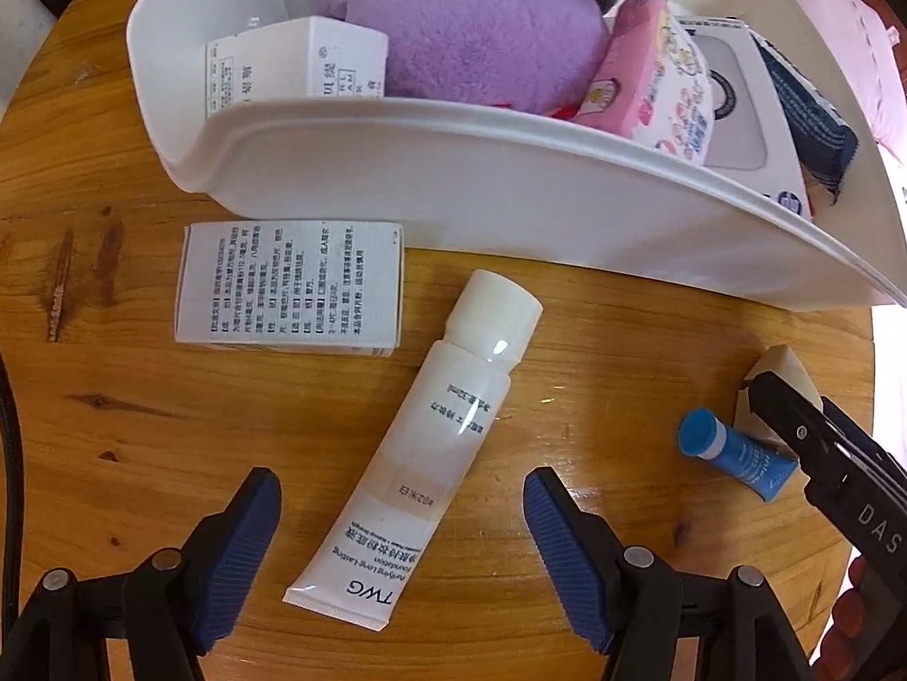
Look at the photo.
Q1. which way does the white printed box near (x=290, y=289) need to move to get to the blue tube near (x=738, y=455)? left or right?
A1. right

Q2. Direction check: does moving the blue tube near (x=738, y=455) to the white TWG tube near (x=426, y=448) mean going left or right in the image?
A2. left

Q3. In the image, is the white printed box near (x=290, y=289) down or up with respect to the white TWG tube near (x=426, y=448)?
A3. up

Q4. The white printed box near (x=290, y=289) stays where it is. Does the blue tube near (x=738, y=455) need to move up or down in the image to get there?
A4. up

